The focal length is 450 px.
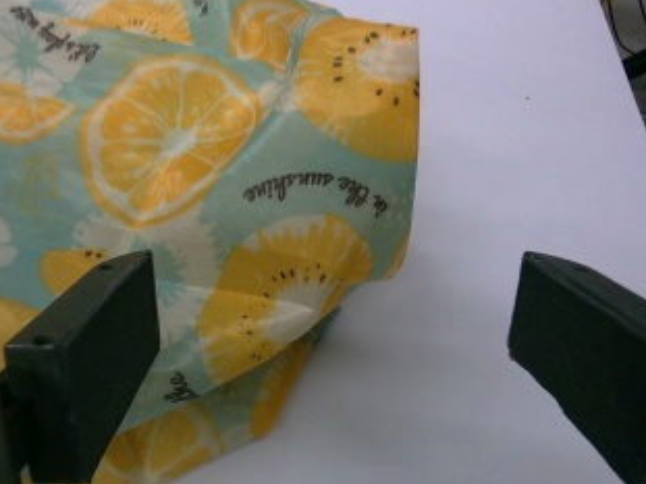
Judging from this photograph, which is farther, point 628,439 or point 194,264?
point 194,264

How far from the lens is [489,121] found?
23.5cm

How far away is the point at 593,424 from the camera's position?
7.9 cm

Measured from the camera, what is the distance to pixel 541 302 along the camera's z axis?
91 millimetres

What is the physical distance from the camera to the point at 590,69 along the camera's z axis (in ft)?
0.870

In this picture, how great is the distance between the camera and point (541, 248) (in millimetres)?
190

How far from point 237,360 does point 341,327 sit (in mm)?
50

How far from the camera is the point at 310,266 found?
12.7 centimetres

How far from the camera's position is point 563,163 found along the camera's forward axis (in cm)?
21.9

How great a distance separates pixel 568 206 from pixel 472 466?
122 mm

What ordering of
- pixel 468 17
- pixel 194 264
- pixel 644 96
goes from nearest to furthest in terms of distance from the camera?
pixel 194 264
pixel 468 17
pixel 644 96

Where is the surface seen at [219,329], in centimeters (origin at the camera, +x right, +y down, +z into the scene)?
(-2.9, 2.4, 12.4)

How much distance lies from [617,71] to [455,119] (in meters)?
0.109

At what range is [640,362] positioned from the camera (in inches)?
2.72

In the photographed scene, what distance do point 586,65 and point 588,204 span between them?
0.111 m

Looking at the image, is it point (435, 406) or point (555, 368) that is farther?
point (435, 406)

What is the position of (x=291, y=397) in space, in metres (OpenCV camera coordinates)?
(-0.011, 0.052, 0.149)

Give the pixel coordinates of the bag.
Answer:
(113, 173)
